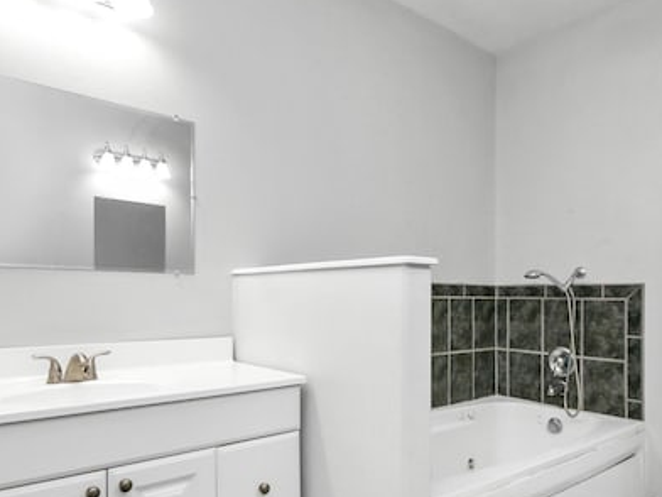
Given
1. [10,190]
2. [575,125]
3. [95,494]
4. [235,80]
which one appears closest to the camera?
[95,494]

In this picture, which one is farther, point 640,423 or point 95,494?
point 640,423

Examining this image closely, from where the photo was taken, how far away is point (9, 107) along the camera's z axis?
5.28 feet

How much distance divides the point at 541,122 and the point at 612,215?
676mm

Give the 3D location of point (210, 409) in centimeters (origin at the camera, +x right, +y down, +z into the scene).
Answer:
(-32, 43, 136)

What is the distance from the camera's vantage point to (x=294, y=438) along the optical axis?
1528 mm

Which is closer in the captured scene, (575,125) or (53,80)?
(53,80)

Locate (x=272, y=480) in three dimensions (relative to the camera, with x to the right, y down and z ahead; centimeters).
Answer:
(-17, 67, 146)

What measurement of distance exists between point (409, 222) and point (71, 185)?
1.56 meters

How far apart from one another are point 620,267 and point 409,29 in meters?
1.59

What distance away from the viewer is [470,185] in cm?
297

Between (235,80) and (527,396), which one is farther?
(527,396)

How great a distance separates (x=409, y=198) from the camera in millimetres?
2669

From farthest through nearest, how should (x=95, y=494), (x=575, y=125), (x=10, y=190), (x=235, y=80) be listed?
(x=575, y=125), (x=235, y=80), (x=10, y=190), (x=95, y=494)

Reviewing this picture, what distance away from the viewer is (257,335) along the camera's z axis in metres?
1.84

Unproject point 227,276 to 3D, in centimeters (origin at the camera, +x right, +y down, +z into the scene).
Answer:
(-39, 11, 198)

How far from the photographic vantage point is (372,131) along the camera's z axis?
2522 millimetres

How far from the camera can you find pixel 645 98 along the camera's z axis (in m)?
2.47

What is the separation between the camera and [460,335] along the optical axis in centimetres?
277

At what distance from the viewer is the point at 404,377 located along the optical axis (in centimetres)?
128

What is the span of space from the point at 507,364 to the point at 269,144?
5.95 ft

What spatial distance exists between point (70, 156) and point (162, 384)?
80 cm

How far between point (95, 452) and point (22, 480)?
148 millimetres
